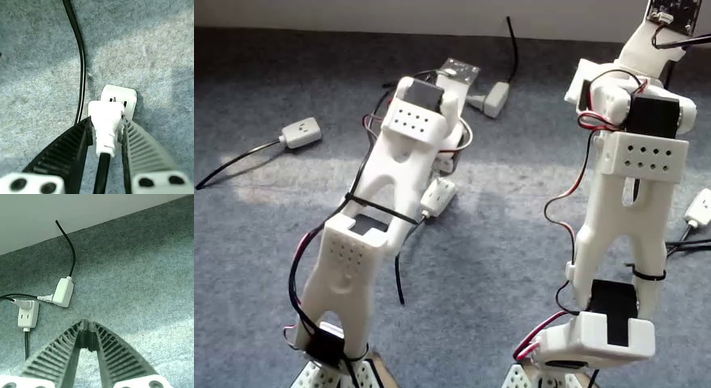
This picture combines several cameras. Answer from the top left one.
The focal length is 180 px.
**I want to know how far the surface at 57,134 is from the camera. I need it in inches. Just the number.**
7.4

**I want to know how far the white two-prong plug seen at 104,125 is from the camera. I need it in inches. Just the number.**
4.9

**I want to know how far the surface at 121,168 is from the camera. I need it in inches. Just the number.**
7.9

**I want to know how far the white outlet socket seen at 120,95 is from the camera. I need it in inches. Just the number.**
6.1

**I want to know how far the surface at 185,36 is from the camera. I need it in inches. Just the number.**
5.8

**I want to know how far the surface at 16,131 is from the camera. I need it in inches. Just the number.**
7.5

